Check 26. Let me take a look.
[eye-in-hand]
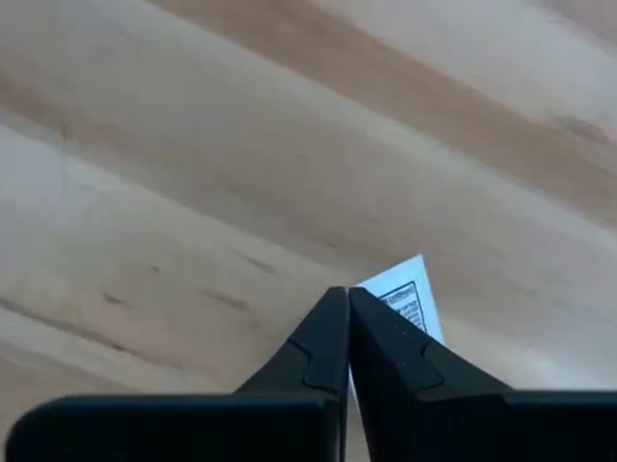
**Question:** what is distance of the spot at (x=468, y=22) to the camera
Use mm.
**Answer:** 115 millimetres.

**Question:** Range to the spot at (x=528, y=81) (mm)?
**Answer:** 119 millimetres.

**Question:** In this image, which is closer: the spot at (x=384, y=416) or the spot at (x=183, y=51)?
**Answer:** The spot at (x=384, y=416).

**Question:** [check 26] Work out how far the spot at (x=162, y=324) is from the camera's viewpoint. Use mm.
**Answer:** 122 millimetres.

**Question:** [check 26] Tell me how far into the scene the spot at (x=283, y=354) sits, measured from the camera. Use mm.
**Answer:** 69 millimetres.

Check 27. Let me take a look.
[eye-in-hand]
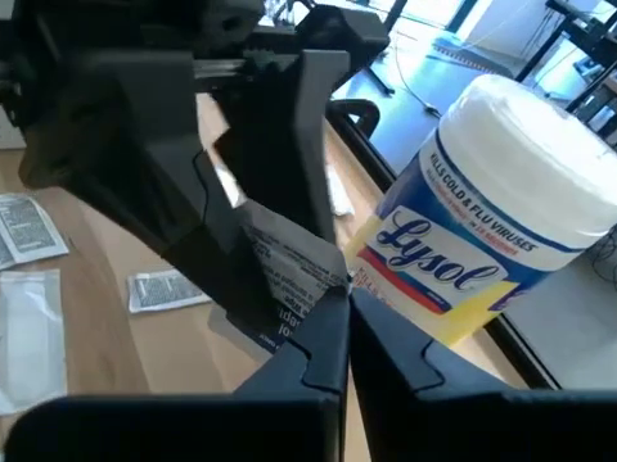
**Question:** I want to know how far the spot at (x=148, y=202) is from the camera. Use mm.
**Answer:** 115 millimetres.

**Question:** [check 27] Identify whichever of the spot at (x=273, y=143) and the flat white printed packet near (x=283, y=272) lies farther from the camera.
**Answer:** The spot at (x=273, y=143).

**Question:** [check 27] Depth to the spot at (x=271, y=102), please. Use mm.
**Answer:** 142 millimetres.

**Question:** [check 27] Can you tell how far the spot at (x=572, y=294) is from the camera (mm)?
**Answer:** 2481 millimetres.

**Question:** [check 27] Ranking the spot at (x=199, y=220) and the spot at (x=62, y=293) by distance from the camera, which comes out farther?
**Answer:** The spot at (x=62, y=293).

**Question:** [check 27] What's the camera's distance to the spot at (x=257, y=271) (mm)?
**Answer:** 120 millimetres.

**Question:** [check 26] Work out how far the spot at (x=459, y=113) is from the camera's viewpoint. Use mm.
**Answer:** 119 millimetres.

